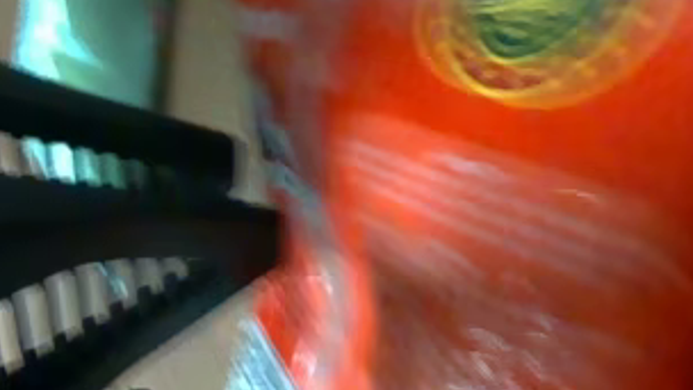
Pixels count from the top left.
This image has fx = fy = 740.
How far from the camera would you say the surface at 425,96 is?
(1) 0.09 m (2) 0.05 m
(1) 0.09 m
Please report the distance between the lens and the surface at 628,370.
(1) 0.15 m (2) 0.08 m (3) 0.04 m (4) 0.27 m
(2) 0.08 m
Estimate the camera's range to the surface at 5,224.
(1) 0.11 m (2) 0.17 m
(1) 0.11 m
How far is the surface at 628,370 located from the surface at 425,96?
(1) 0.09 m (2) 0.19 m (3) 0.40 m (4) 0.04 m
(4) 0.04 m
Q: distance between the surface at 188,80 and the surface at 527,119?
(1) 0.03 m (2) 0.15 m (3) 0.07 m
(2) 0.15 m
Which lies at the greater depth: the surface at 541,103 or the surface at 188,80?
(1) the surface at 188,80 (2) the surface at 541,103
(1) the surface at 188,80
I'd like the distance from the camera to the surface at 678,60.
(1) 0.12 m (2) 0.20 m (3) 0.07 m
(3) 0.07 m
